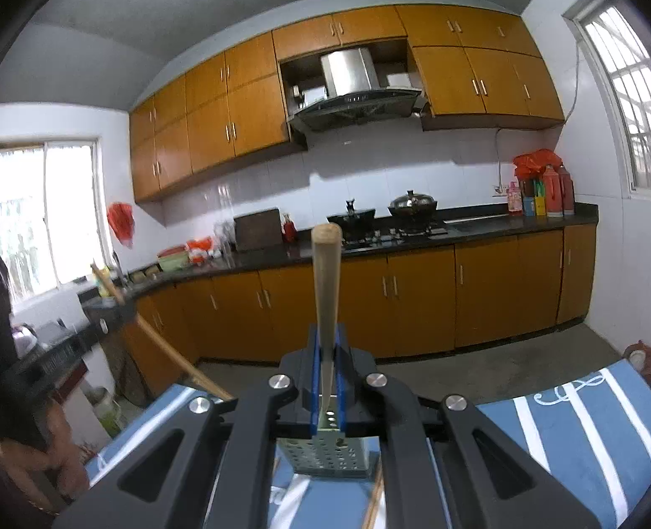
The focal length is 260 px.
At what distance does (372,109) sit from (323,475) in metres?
1.784

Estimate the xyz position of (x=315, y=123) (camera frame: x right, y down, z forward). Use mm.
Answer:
(-67, -966, 1584)

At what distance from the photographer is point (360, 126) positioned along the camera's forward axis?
172.0cm

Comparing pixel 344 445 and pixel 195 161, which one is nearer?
pixel 344 445

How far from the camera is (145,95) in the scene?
1639mm

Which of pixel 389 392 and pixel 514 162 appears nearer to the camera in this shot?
pixel 389 392

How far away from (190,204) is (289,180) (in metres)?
1.036

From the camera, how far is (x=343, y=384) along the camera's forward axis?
3.14 inches

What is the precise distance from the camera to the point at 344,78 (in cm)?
137.0

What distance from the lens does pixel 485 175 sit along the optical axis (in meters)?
1.597

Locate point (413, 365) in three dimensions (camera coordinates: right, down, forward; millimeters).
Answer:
(547, 626, 1459)

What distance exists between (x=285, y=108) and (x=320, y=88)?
48.5cm

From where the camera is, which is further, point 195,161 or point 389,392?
point 195,161

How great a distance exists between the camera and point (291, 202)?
196.9cm

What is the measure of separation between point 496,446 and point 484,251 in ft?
4.762

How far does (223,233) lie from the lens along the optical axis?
2.037 meters

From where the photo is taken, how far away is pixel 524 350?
121.3 centimetres

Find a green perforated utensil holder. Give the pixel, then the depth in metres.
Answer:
(328, 454), 0.293 metres
